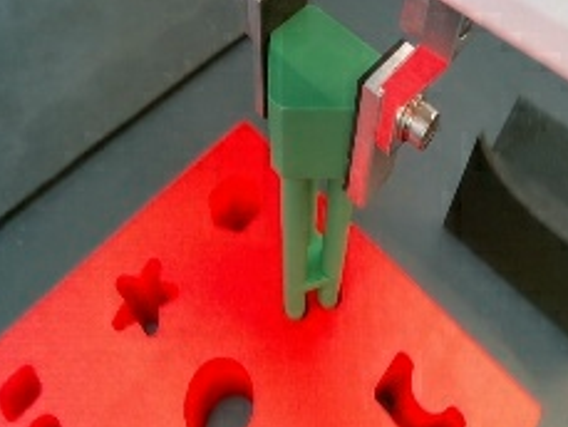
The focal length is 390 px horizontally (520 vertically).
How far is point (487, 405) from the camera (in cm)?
19.2
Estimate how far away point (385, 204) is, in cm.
31.1
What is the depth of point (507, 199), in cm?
24.6
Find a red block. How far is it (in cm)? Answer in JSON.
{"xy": [159, 403], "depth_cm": 19.4}
